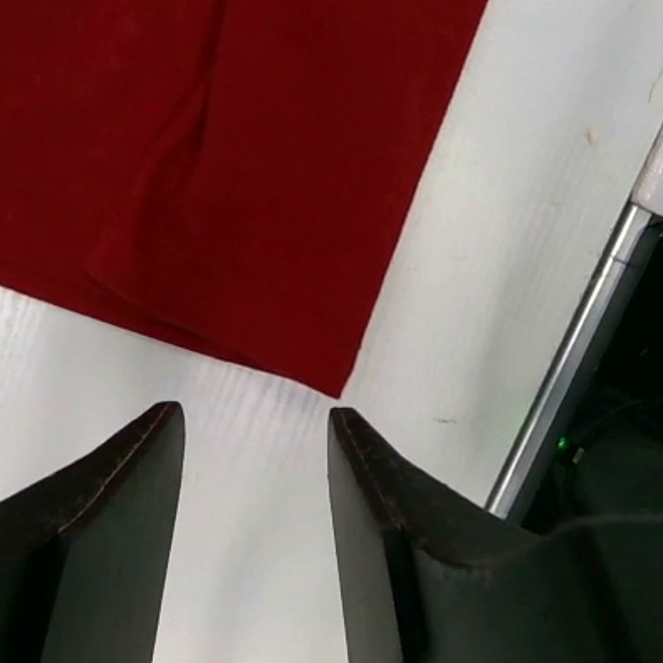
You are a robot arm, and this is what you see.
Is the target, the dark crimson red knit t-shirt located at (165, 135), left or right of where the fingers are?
left

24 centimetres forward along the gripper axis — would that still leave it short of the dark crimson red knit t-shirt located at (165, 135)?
no

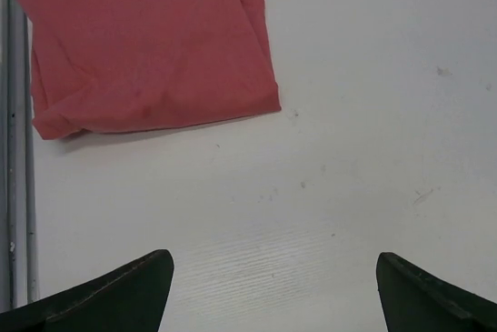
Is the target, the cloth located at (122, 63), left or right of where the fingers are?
left

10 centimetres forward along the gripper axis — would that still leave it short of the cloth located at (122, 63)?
yes

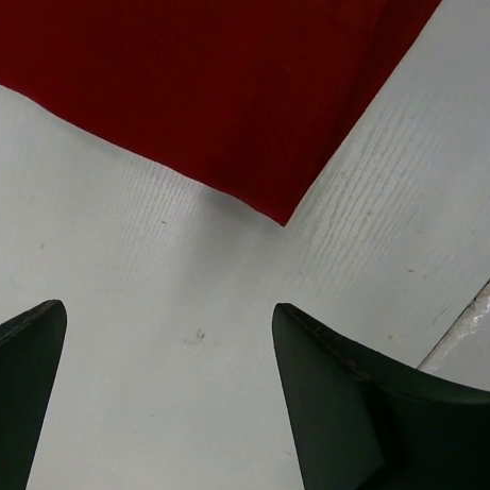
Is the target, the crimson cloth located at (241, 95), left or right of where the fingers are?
right

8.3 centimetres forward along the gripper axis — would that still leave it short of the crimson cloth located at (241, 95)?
yes

